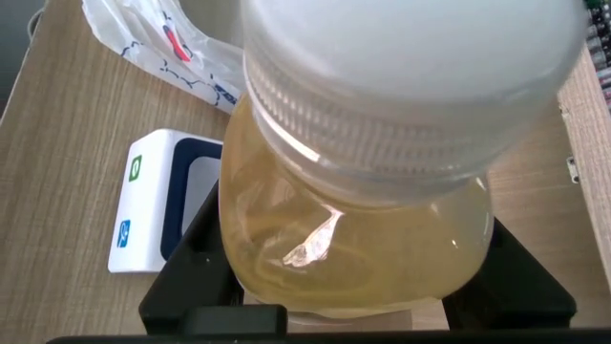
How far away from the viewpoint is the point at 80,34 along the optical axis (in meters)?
0.239

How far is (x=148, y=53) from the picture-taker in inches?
9.63

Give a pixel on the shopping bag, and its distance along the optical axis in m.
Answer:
(158, 39), 0.251 m

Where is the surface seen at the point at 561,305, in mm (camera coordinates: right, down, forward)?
(55, 29, 65)

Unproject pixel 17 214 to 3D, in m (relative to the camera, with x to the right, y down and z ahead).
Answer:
(-0.174, 0.028, 0.190)

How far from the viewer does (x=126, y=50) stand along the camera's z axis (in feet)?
0.791

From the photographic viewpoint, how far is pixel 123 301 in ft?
0.704

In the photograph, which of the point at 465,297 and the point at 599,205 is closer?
the point at 465,297

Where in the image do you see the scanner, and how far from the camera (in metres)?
[167, 215], 0.192 metres

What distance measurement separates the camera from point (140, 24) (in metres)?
0.247

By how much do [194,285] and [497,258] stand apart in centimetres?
7.4

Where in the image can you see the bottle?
(362, 191)

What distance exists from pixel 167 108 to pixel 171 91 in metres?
0.017

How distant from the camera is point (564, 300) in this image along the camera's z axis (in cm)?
6.6

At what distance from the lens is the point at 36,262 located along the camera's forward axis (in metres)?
0.190

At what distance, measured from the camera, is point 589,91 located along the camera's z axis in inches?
9.14

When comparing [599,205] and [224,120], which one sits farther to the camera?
[224,120]

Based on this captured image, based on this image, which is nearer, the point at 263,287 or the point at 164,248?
the point at 263,287

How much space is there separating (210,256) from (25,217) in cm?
18.6
